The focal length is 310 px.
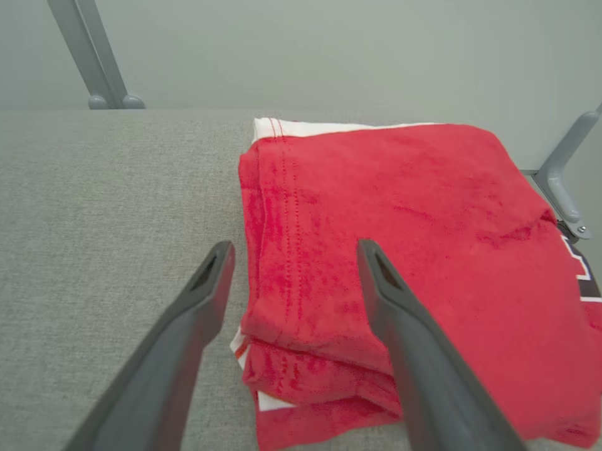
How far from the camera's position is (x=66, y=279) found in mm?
179

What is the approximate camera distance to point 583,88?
0.634 metres

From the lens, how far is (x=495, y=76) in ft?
2.001

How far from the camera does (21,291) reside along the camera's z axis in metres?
0.170

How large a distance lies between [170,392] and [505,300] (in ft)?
0.501

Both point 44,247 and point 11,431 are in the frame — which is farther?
point 44,247

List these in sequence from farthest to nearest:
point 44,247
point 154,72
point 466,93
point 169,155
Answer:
point 466,93 > point 154,72 > point 169,155 > point 44,247

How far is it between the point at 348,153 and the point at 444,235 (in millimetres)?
69

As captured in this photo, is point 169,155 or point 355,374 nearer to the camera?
point 355,374

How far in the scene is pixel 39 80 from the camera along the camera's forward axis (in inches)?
21.42

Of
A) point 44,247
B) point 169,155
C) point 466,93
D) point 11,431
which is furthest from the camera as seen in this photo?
point 466,93

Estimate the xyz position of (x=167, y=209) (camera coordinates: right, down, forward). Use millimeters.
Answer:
(-98, -12, 223)

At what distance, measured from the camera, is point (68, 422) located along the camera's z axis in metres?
0.135

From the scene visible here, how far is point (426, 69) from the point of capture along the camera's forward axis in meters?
0.590

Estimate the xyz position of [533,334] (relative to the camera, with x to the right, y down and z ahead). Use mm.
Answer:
(107, 50, 146)

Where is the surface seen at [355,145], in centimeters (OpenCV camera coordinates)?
(3.3, -4.9, 19.0)

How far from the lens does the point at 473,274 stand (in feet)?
0.513

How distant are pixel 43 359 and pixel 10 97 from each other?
0.687 metres

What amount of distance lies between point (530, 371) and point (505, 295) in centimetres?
3.4

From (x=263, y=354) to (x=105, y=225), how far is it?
0.154 m

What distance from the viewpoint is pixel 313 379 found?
0.133 meters

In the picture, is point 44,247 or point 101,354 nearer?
point 101,354
